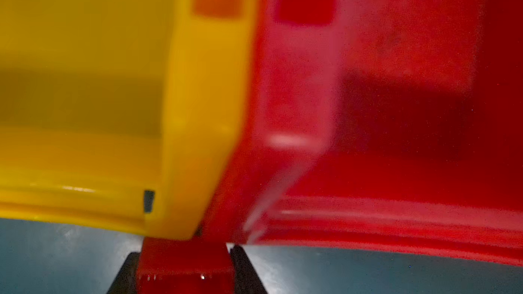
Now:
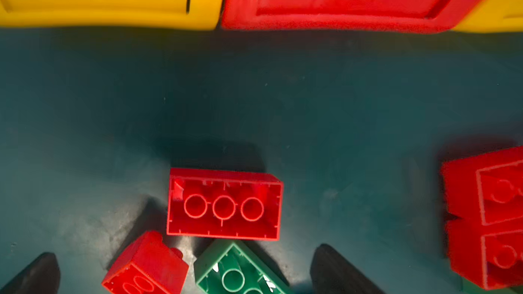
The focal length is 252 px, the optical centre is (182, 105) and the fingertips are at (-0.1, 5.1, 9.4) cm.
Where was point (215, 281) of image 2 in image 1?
out of view
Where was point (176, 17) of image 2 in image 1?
[126, 225]
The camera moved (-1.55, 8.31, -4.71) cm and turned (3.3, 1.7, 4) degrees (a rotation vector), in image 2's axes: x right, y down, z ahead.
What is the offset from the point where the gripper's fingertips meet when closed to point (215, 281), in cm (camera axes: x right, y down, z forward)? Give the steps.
Match in image 1: out of view, so can't triangulate
Depth ≈ 15.3 cm
Right of the camera ≈ 2.0 cm
Down from the camera ≈ 10.0 cm
Offset = (right, down, depth) - fingertips = (2.0, 10.0, 15.3) - (-0.1, 5.1, 9.4) = (2.1, 4.9, 5.9) cm
Would closing now pinch that exact spot? no
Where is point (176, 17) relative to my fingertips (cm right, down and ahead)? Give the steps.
Match in image 1: (126, 225)
Lens distortion: small
With the camera's turn undone = (126, 225) rotated by (-3.3, -1.7, -4) degrees = (126, 248)
Disparity in y = 248 - 17 = 231 px
Pixels from centre = 248 - 105 = 143 px
Depth = (focal length * move down - pixels from centre * move ahead) / disparity = (252 * 8.31 - 143 * (-4.71)) / 231 = (2094.12 - (-673.53)) / 231 = 2767.65 / 231 = 12.0 cm
Right of the camera ≈ -0.3 cm
Down from the camera ≈ -3.9 cm
Offset = (right, down, depth) - fingertips = (-0.3, -3.9, 12.0) - (-0.1, 5.1, 9.4) = (-0.2, -9.0, 2.6) cm
Would closing now pinch that exact spot? no
